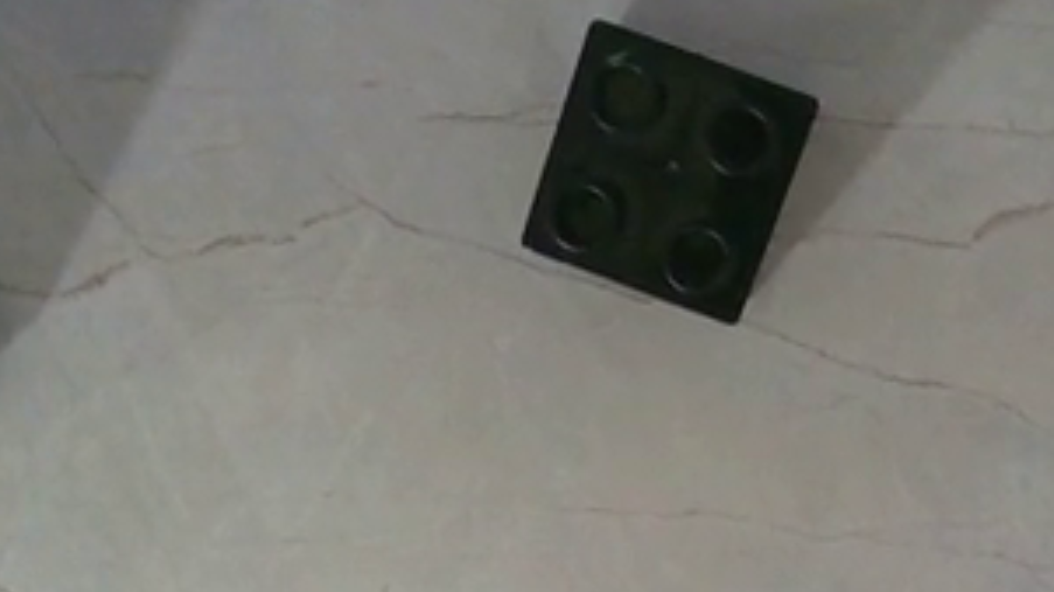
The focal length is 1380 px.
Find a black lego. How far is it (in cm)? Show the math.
Pixel: (677, 166)
Edges: (554, 131), (777, 213)
Size in pixels = sqrt((777 - 554)^2 + (213 - 131)^2) = 238 px
Physical size: about 3.1 cm
Depth = focal length * physical size / size in pixels = 1380 * 3.1 / 238 = 18.0 cm
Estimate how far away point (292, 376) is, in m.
0.215
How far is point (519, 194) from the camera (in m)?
0.203
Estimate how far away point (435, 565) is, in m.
0.221
